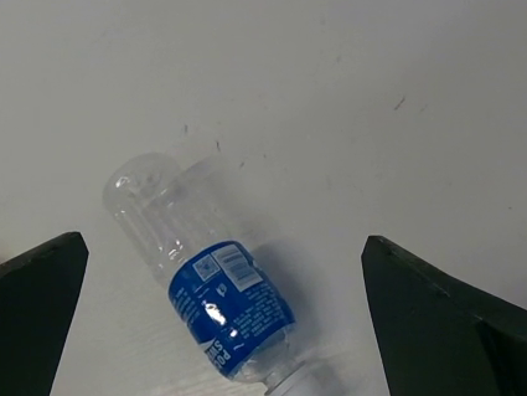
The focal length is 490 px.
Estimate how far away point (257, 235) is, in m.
0.373
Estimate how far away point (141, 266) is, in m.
0.399
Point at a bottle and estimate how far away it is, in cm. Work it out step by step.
Location: (236, 314)
Edges: (178, 313), (253, 262)
Size in the image = sqrt((253 - 178)^2 + (313 - 262)^2) = 91 px
Actual size ≈ 5.9 cm
Depth = focal length * actual size / size in the image = 490 * 5.9 / 91 = 31.8 cm
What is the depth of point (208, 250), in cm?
32.1
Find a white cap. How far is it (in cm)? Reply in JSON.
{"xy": [296, 392], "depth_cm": 29.0}
